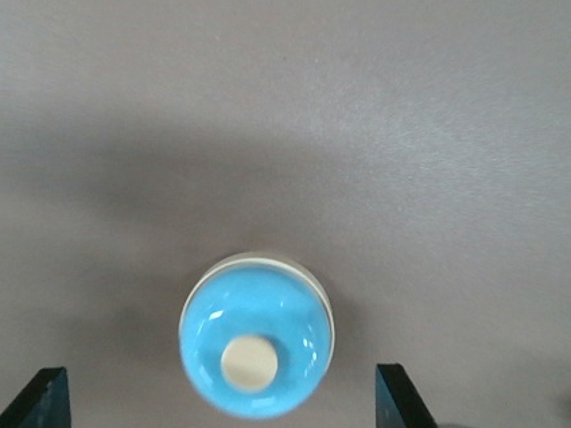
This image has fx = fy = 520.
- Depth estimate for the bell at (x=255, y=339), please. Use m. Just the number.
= 0.18
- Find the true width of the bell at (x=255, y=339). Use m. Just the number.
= 0.06
